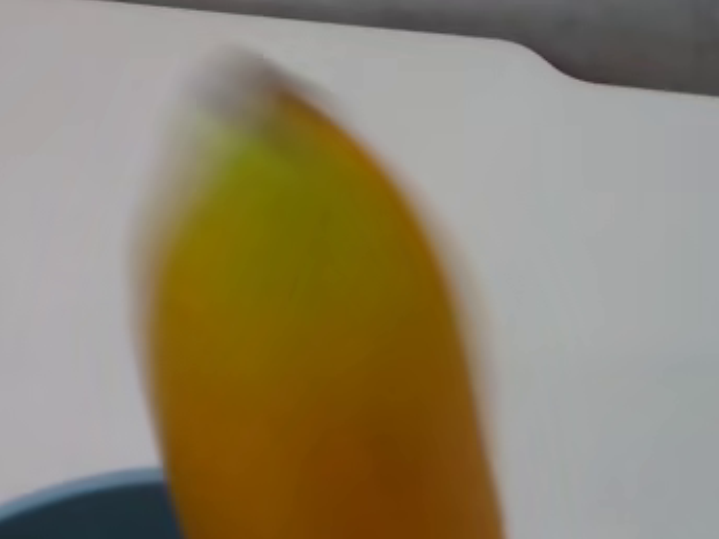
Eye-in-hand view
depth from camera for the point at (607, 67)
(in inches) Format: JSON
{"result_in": 24}
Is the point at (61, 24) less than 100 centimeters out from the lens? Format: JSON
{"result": true}
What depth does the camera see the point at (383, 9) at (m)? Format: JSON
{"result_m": 0.65}
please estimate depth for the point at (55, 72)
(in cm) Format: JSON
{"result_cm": 72}
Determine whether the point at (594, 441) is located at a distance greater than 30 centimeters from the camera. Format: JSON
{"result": true}
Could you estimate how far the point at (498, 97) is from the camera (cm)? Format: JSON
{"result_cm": 59}
